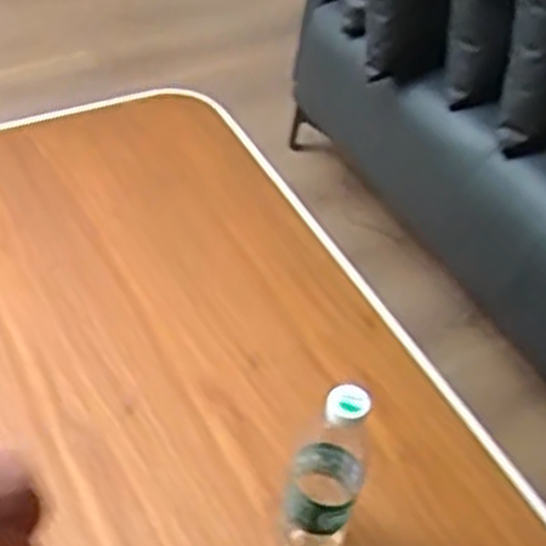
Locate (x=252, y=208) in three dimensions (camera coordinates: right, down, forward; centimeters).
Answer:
(-2.7, -8.7, 127.0)

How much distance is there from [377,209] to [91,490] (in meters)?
1.292

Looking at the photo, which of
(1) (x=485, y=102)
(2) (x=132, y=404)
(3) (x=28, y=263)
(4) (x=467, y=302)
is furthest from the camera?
(4) (x=467, y=302)

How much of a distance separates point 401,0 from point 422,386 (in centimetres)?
82.3

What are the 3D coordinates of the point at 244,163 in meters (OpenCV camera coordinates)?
(-0.041, -0.157, 1.350)

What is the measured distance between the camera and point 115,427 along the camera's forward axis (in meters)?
0.998

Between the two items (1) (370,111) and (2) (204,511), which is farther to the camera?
(1) (370,111)

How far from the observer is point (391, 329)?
3.780 feet

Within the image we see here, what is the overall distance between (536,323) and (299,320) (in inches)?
28.11

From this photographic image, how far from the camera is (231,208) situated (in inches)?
49.71

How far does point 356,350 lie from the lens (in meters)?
1.111

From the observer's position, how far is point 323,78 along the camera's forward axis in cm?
193.7

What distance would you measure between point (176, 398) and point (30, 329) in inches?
7.54

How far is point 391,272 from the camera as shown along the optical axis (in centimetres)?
206.8

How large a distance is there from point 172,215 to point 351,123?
0.747 metres

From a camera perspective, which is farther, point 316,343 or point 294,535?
point 316,343

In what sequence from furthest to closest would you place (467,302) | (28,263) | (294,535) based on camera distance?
(467,302) → (28,263) → (294,535)

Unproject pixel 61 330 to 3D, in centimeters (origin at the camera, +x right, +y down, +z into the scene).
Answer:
(-24.4, 6.7, 108.2)

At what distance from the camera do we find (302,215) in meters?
1.291

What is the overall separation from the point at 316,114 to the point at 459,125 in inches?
16.74

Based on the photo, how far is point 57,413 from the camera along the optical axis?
999 mm

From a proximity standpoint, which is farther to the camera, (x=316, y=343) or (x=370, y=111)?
(x=370, y=111)

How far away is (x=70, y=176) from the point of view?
126.7cm
